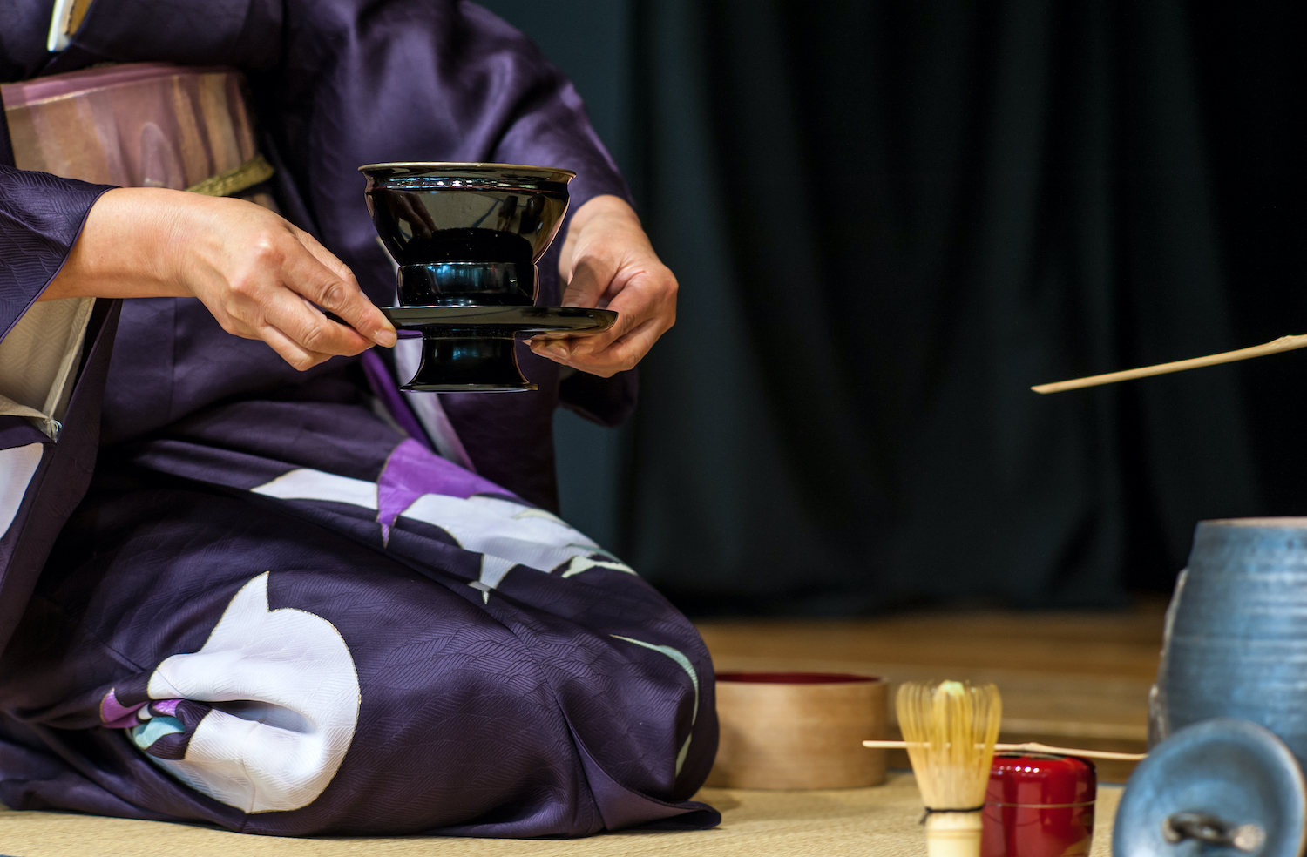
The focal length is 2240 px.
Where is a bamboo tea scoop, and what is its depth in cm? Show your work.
Pixel: (1019, 749)
Opposite edges: (863, 744), (1145, 754)
Apparent span = sqrt((1145 - 863)^2 + (754 - 744)^2) = 282 px
Real span ≈ 17.0 cm
Distance = focal length * real span / apparent span = 2240 * 17.0 / 282 = 135.0 cm
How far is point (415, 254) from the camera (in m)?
1.36
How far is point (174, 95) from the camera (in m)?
1.62
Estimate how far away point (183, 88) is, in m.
1.62
